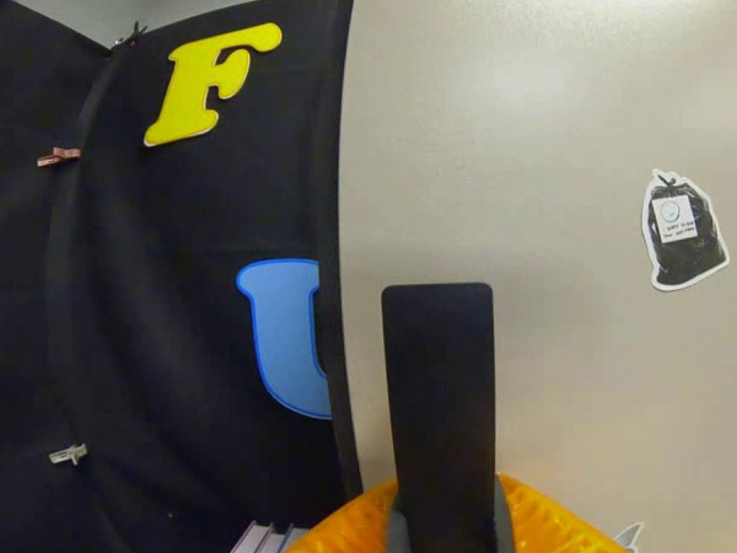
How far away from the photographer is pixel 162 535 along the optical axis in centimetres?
50.9

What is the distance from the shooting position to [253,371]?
0.605 metres

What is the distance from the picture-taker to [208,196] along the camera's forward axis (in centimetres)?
69.1

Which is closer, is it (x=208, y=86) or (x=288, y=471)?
(x=288, y=471)

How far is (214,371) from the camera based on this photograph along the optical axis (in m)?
0.603

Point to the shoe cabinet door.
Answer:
[593,221]

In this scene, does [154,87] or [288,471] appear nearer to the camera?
[288,471]

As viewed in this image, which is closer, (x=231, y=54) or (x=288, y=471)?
(x=288, y=471)

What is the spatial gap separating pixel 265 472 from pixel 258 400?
13.2 centimetres

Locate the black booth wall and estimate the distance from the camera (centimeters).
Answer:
(200, 344), 61.7 centimeters

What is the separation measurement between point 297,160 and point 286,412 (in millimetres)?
481

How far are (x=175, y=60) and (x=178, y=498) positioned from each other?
104.1 centimetres

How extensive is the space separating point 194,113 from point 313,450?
76.2cm

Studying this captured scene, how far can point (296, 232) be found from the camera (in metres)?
0.668

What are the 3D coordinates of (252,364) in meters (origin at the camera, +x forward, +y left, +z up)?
(0.609, 0.189, -0.153)

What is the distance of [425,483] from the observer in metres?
0.111

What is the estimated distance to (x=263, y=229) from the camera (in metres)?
0.671

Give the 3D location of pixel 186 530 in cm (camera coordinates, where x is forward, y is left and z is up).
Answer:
(51.2, 35.3, -47.7)

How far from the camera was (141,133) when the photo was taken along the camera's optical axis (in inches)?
29.12
